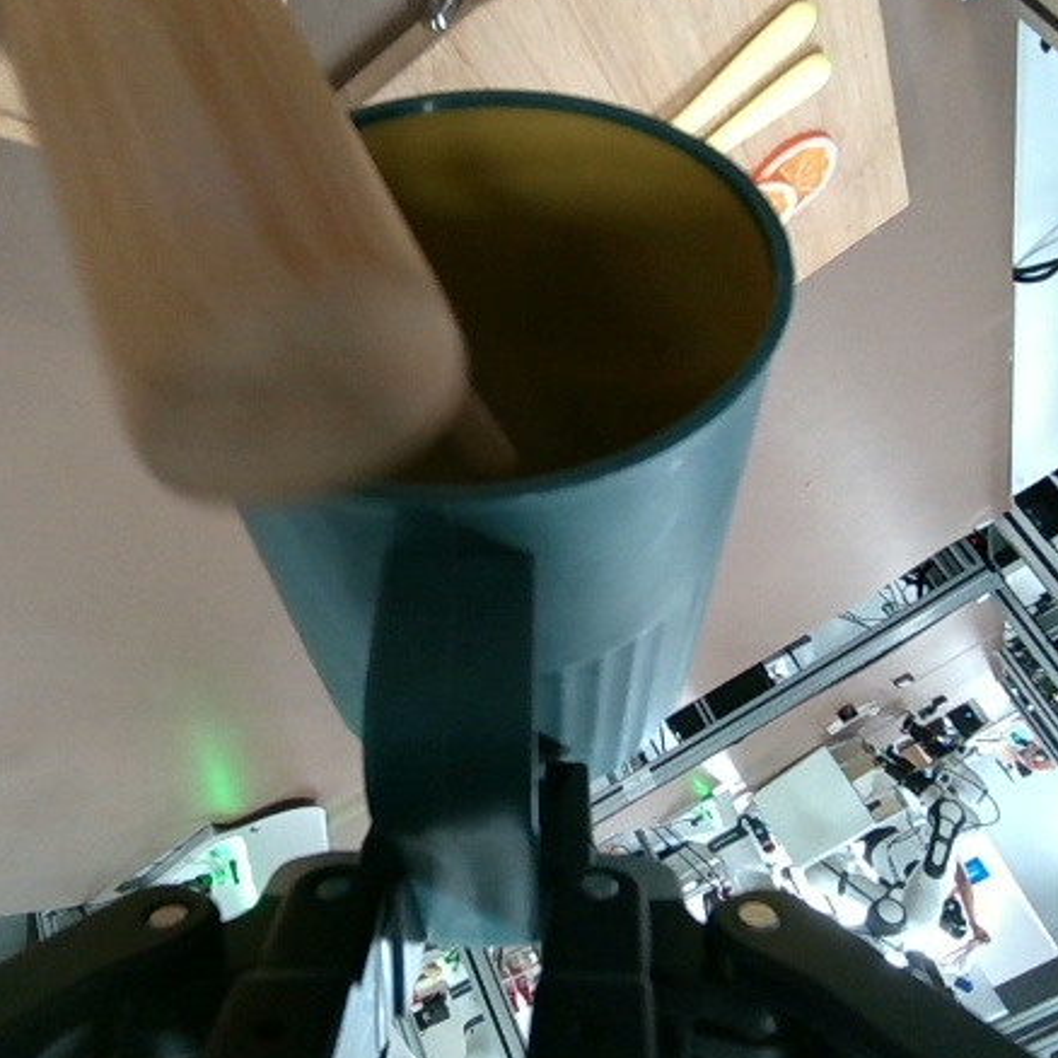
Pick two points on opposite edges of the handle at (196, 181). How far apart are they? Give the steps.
Actual span ≈ 3.3 cm
Edge pixels: (66, 227), (352, 128)
Span in pixels = sqrt((352 - 66)^2 + (227 - 128)^2) = 303 px
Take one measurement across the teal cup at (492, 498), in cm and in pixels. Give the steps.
Actual span ≈ 10.5 cm
Edge pixels: (392, 852), (605, 104)
Span in pixels = sqrt((605 - 392)^2 + (852 - 104)^2) = 778 px
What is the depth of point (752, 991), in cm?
10.3
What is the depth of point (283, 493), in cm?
10.0
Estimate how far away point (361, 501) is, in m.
0.099
